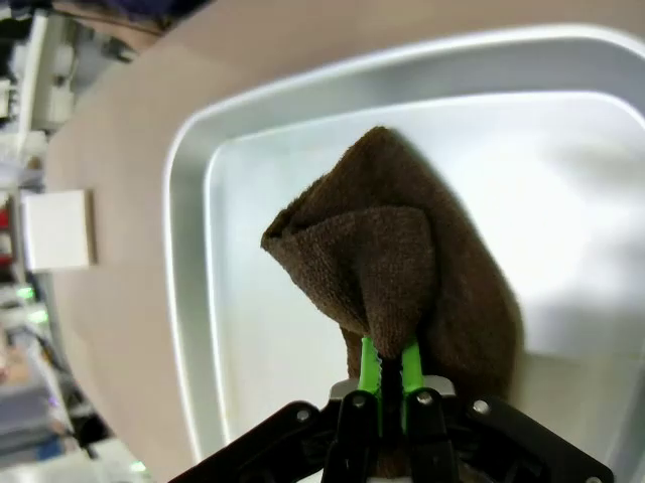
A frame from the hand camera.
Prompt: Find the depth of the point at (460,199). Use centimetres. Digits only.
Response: 14.1

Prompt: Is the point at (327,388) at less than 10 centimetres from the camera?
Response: no

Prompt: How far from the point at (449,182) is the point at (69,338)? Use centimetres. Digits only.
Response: 86.8

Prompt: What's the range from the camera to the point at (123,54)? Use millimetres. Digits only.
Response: 1771

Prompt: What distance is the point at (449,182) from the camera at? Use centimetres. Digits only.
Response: 14.3

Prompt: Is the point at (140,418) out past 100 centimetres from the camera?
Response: no

